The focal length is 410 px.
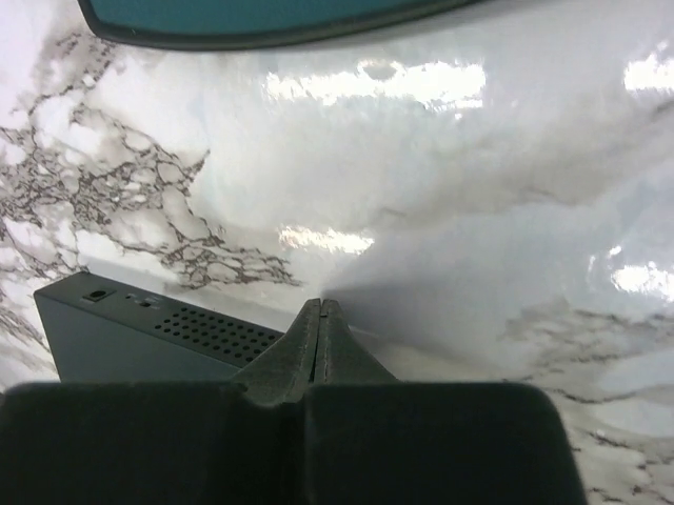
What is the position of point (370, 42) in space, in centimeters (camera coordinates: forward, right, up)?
(11.2, 0.8, 5.8)

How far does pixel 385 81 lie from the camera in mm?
114

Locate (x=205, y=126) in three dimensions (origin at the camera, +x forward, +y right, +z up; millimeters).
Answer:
(145, -47, 45)

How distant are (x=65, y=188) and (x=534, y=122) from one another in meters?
0.197

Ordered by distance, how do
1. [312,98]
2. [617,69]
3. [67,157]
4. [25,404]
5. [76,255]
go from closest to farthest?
[25,404] → [617,69] → [312,98] → [67,157] → [76,255]

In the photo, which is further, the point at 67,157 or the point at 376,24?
the point at 67,157

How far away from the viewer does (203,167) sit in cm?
15.2

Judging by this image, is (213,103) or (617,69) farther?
(213,103)

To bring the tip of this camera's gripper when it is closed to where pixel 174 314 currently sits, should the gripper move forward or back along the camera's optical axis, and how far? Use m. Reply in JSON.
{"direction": "forward", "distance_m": 0.028}

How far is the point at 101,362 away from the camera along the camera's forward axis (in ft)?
0.613

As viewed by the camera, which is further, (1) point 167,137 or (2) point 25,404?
(1) point 167,137

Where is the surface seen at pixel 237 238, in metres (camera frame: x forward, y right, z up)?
(0.158, -0.039, 0.006)

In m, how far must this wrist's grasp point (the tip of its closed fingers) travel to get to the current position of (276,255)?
0.026

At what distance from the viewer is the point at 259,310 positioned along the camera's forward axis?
168 mm

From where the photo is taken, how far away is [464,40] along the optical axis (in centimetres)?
10.3

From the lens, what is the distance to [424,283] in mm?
132

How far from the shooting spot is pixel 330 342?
0.101 metres

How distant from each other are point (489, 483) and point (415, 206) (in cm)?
10.1

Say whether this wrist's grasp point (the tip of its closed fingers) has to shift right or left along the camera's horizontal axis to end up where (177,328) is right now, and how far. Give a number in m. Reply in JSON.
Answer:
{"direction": "left", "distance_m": 0.060}

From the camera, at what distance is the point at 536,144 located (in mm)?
105

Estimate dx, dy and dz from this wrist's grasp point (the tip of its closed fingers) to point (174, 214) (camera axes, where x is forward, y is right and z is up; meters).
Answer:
(0.018, -0.061, 0.036)

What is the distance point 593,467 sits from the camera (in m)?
0.132

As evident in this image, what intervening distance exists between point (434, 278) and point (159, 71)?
11.9 cm

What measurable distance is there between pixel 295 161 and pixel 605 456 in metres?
0.136

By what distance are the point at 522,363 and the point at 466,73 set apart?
0.288 feet

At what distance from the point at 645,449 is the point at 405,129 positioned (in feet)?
0.391

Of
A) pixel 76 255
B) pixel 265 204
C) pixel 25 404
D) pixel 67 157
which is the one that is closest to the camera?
pixel 25 404
